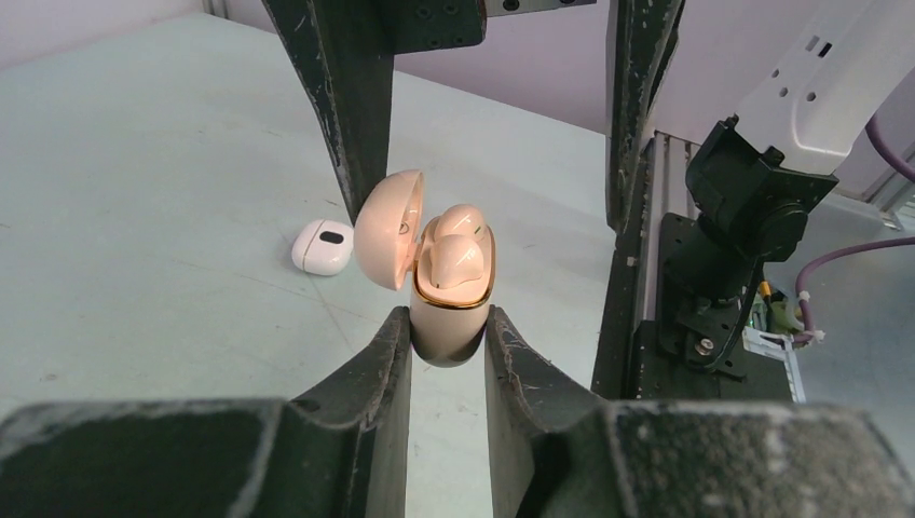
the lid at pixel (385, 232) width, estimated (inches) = 0.7
